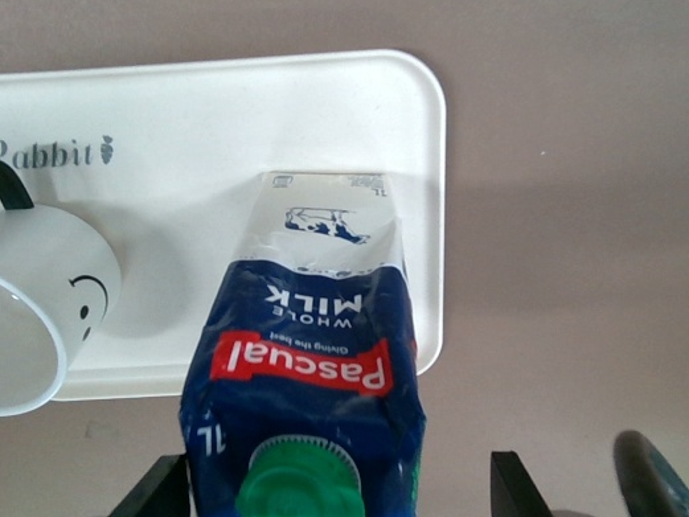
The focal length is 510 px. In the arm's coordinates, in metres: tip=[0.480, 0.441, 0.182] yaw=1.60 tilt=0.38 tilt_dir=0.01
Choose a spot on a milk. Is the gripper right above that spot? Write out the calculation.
Milk: pixel (303, 406)
Going straight down, the gripper lands at: (339, 460)
Gap right in the picture ≈ -0.007 m
Gap up in the picture ≈ 0.038 m
Picture right, in the arm's axes = (cos(yaw), sin(yaw)) = (cos(1.60), sin(1.60)) = (-0.029, 1.000)
Picture up, in the arm's axes = (-sin(yaw), cos(yaw)) = (-1.000, -0.029)
Move = gap right × picture right + gap up × picture up = -0.007 × (-0.029, 1.000) + 0.038 × (-1.000, -0.029) = (-0.038, -0.008) m
Goal = tip + move = (0.480, 0.441) + (-0.038, -0.008) = (0.442, 0.433) m
Distance to move = √((-0.038)² + (-0.008)²) = 0.039 m
Lined up (within 0.02 m)? 0.039 ≥ 0.02, so no
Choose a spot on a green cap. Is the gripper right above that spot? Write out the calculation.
Green cap: pixel (299, 513)
Going straight down, the gripper lands at: (339, 460)
Gap right in the picture ≈ -0.006 m
Gap up in the picture ≈ 0.021 m (measured parallel to the ground, though from here the point appears below the landing spot)
Picture right, in the arm's axes = (cos(yaw), sin(yaw)) = (cos(1.60), sin(1.60)) = (-0.029, 1.000)
Picture up, in the arm's axes = (-sin(yaw), cos(yaw)) = (-1.000, -0.029)
Move = gap right × picture right + gap up × picture up = -0.006 × (-0.029, 1.000) + 0.021 × (-1.000, -0.029) = (-0.021, -0.007) m
Goal = tip + move = (0.480, 0.441) + (-0.021, -0.007) = (0.459, 0.434) m
Distance to move = √((-0.021)² + (-0.007)²) = 0.022 m
Lined up (within 0.02 m)? 0.022 ≥ 0.02, so no
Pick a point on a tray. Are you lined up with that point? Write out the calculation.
Tray: pixel (212, 128)
Going straight down, the gripper lands at: (339, 460)
Gap right in the picture ≈ -0.079 m
Gap up in the picture ≈ 0.066 m
Picture right, in the arm's axes = (cos(yaw), sin(yaw)) = (cos(1.60), sin(1.60)) = (-0.029, 1.000)
Picture up, in the arm's axes = (-sin(yaw), cos(yaw)) = (-1.000, -0.029)
Move = gap right × picture right + gap up × picture up = -0.079 × (-0.029, 1.000) + 0.066 × (-1.000, -0.029) = (-0.064, -0.081) m
Goal = tip + move = (0.480, 0.441) + (-0.064, -0.081) = (0.416, 0.360) m
Distance to move = √((-0.064)² + (-0.081)²) = 0.103 m
Lined up (within 0.02 m)? 0.103 ≥ 0.02, so no
